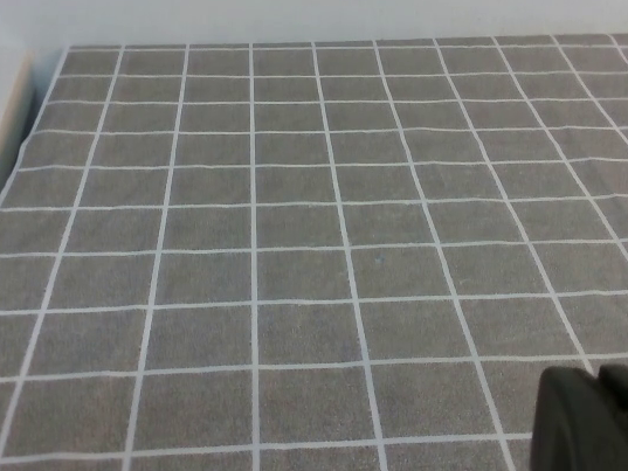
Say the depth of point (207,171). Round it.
Roughly 43cm from the viewpoint.
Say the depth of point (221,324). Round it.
Roughly 34cm from the viewpoint.
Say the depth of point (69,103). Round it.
Roughly 49cm from the viewpoint.
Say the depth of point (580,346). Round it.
Roughly 33cm from the viewpoint.
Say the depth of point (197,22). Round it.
Roughly 56cm from the viewpoint.
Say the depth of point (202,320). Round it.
Roughly 34cm from the viewpoint.
